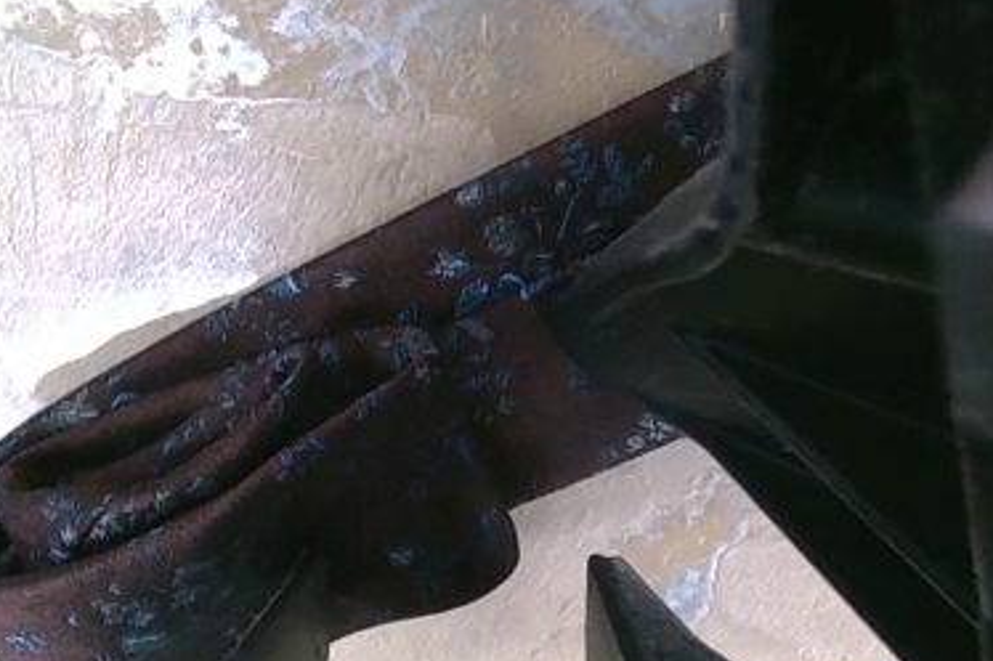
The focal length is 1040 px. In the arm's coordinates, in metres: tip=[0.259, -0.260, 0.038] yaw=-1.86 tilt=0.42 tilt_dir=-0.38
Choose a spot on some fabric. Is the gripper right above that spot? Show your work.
Fabric: pixel (383, 396)
Going straight down, the gripper lands at: (454, 575)
Error right in the picture ≈ -0.009 m
Error up in the picture ≈ 0.028 m
Picture right, in the arm's axes = (cos(yaw), sin(yaw)) = (cos(-1.86), sin(-1.86)) = (-0.285, -0.958)
Picture up, in the arm's axes = (-sin(yaw), cos(yaw)) = (0.958, -0.285)
Move = error right · picture right + error up · picture up = -0.009 · (-0.285, -0.958) + 0.028 · (0.958, -0.285) = (0.029, 0.001) m
Goal = tip + move = (0.259, -0.260) + (0.029, 0.001) = (0.288, -0.259) m
Length of the move = √(0.029² + 0.001²) = 0.029 m
Lined up (within 0.02 m)? 0.029 ≥ 0.02, so no
